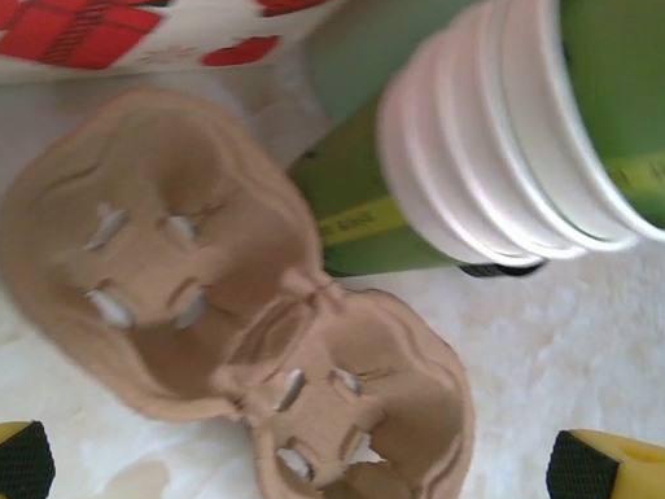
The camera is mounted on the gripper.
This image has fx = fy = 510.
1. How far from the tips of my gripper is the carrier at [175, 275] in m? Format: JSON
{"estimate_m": 0.140}
